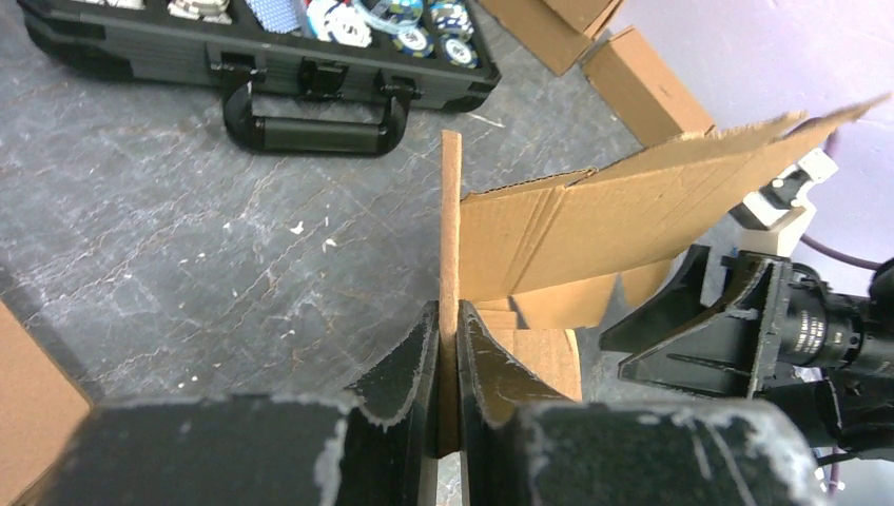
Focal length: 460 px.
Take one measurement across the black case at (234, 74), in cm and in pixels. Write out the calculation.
Physical size ≈ 30.2 cm
Opposite edges: (77, 68), (494, 86)
Apparent size = √((494 − 77)² + (86 − 68)²) = 417 px
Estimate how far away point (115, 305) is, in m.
0.256
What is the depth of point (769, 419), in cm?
3.2
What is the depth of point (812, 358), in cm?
31.4
